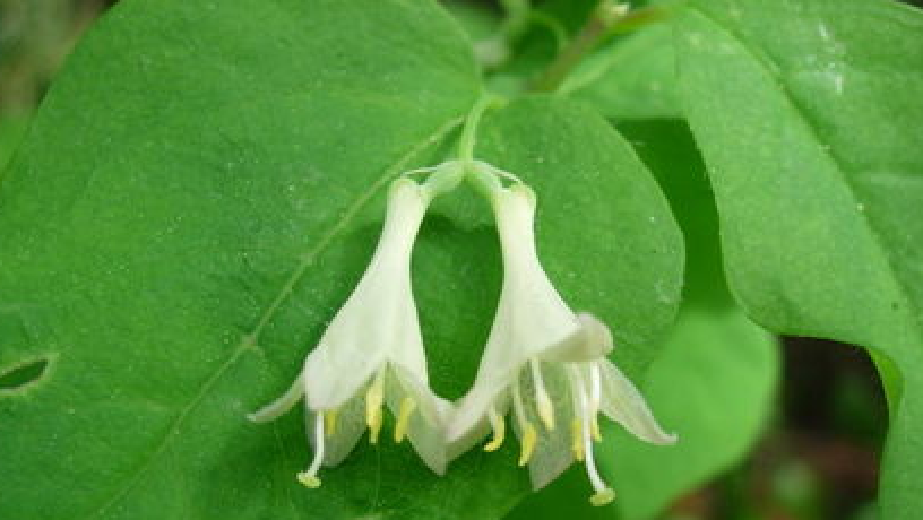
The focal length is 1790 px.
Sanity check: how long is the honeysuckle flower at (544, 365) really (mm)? 19 millimetres
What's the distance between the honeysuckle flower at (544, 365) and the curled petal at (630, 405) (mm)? 6 millimetres
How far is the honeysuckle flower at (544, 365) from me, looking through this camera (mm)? 103 millimetres
